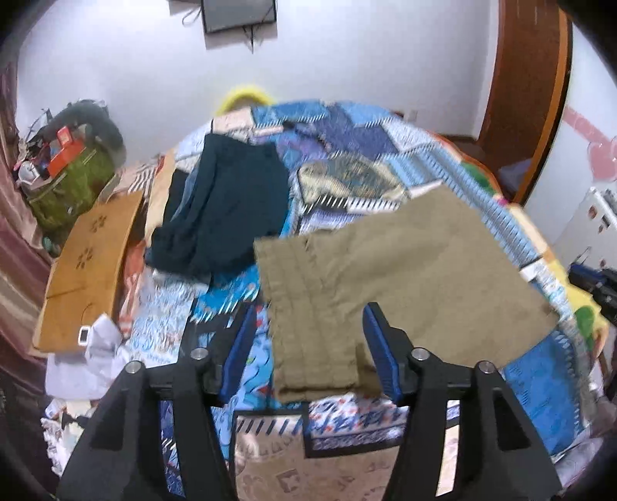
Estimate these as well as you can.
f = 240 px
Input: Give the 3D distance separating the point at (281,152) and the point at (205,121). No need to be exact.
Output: Approximately 99 centimetres.
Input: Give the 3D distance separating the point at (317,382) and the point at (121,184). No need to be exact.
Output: Approximately 97 centimetres.
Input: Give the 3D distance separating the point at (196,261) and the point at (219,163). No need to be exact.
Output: Approximately 21 centimetres.
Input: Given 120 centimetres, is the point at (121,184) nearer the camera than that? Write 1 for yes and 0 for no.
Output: 1
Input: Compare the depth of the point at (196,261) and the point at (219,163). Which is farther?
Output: The point at (219,163).
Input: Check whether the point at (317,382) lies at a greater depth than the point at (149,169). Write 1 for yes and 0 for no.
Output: 0
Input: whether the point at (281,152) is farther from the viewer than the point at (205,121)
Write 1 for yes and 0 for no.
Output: 0
